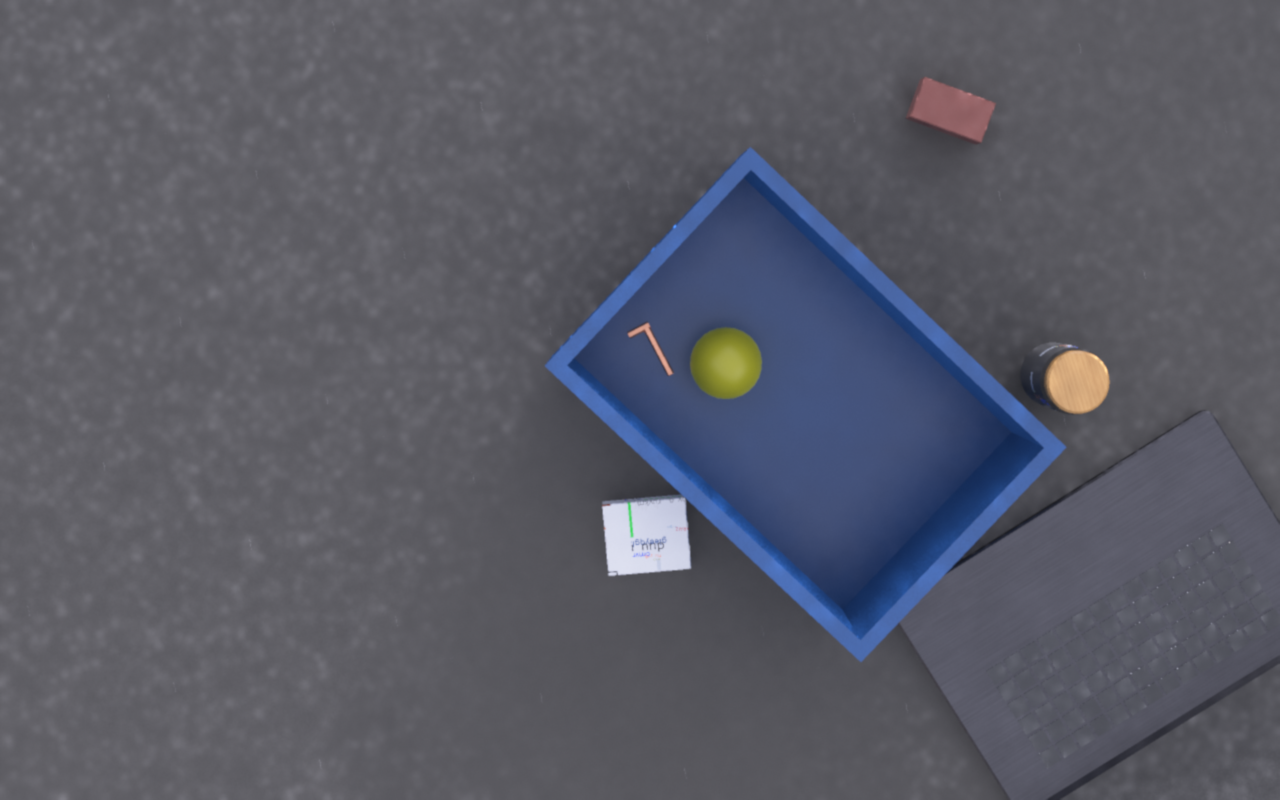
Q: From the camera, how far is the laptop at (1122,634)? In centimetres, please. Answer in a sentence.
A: It's roughly 211 centimetres from the lens.
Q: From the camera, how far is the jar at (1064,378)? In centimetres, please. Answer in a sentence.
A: It's roughly 198 centimetres from the lens.
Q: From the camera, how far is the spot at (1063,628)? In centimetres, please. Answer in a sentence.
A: It's roughly 211 centimetres from the lens.
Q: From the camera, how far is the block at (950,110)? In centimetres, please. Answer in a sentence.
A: It's roughly 205 centimetres from the lens.
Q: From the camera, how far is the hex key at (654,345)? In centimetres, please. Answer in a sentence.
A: It's roughly 209 centimetres from the lens.
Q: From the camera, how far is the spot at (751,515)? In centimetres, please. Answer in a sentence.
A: It's roughly 211 centimetres from the lens.
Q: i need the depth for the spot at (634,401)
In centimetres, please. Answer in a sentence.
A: Its depth is about 210 centimetres.
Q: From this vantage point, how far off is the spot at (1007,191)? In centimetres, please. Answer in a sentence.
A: That's 209 centimetres.
